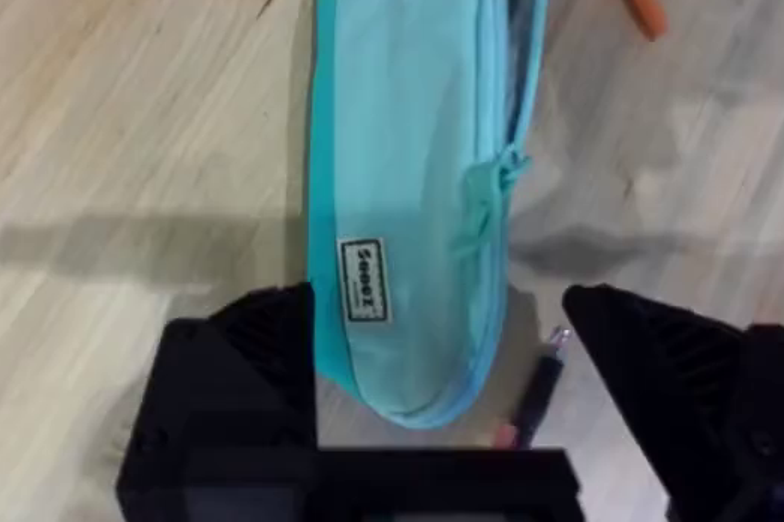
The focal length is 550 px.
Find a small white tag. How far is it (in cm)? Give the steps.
Pixel: (368, 306)
Edges: (360, 238), (368, 322)
Span in pixels = sqrt((368 - 360)^2 + (322 - 238)^2) = 84 px
True span: about 3.4 cm
Depth = focal length * true span / span in pixels = 550 * 3.4 / 84 = 22.3 cm
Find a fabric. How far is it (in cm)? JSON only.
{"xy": [427, 48], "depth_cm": 18.8}
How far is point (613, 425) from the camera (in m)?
0.283
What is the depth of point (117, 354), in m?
0.236
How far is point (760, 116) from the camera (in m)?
0.317
